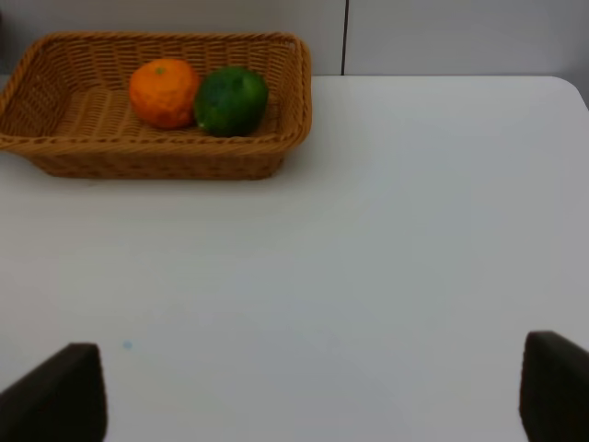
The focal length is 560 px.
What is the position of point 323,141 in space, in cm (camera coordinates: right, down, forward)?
(2.8, -8.5, 58.9)

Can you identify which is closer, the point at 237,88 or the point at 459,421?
the point at 459,421

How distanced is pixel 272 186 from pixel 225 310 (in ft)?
0.48

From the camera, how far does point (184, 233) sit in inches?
19.80

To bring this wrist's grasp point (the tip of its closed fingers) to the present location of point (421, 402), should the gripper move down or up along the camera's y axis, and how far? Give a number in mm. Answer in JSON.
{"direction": "down", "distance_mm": 97}

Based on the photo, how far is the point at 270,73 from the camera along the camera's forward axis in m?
0.63

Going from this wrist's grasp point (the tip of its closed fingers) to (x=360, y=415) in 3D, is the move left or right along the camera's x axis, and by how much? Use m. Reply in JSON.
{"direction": "right", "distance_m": 0.041}

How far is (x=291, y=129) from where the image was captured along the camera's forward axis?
0.51 meters

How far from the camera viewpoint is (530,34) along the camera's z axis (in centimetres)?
62.6

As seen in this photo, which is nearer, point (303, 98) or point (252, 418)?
point (252, 418)

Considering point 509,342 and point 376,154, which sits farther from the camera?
point 376,154

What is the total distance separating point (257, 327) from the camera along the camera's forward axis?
43.7 centimetres

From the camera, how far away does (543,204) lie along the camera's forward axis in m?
0.53

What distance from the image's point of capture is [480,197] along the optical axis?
531 millimetres

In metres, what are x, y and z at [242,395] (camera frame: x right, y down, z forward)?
(-0.039, 0.123, 0.400)

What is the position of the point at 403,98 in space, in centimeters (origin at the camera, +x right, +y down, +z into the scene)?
(12.1, -14.1, 63.9)

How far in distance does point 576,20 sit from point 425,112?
0.617 ft

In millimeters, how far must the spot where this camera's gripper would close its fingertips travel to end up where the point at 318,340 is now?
315

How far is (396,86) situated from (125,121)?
0.31m

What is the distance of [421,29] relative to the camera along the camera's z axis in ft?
2.05

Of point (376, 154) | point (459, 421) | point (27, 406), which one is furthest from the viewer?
point (376, 154)

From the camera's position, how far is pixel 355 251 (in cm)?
48.7

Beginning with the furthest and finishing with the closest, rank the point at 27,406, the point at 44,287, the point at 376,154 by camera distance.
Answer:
the point at 376,154
the point at 44,287
the point at 27,406

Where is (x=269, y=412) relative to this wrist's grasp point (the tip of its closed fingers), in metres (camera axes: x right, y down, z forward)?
(-0.022, 0.102, 0.271)

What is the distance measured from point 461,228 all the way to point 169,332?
268mm

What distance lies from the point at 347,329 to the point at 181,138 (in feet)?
0.72

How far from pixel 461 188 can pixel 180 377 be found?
31.1 cm
